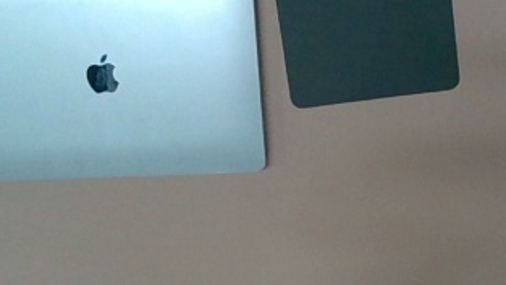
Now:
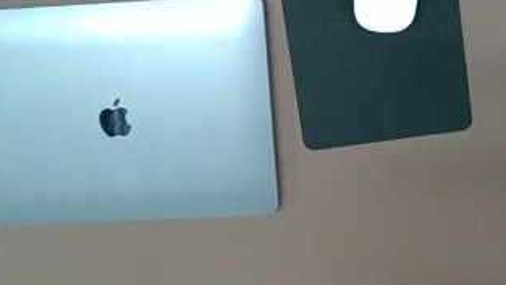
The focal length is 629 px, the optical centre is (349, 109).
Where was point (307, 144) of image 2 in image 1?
[295, 102]
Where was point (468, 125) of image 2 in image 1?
[455, 84]
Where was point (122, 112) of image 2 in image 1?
[109, 68]
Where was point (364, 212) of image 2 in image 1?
[351, 171]
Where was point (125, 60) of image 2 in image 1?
[112, 16]
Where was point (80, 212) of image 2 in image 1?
[68, 168]
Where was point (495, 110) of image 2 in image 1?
[482, 70]
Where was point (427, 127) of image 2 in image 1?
[414, 86]
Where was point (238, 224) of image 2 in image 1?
[225, 181]
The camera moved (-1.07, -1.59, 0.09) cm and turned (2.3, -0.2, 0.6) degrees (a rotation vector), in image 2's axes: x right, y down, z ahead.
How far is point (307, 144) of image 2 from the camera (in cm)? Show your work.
Same point in image 1: (295, 102)
Lens distortion: small
Corrected for the turn = (295, 102) rotated by (-2.3, 0.2, -0.6) degrees = (297, 128)
Shift in y = 128 - 144 = -16 px
Pixels from centre = 128 - 109 = 19 px
Depth = (focal length · move down - pixels from centre · move ahead) / shift = (629 · (-1.59) - 19 · 0.09) / (-16) = (-1000.11 - 1.71) / (-16) = -1001.82 / (-16) = 62.6 cm
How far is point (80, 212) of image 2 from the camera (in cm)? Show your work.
Same point in image 1: (68, 168)
Lens distortion: small
Corrected for the turn = (68, 168) rotated by (-2.3, 0.2, -0.6) degrees = (70, 196)
Shift in y = 196 - 212 = -16 px
Pixels from centre = 196 - 109 = 87 px
Depth = (focal length · move down - pixels from centre · move ahead) / shift = (629 · (-1.59) - 87 · 0.09) / (-16) = (-1000.11 - 7.83) / (-16) = -1007.94 / (-16) = 63.0 cm
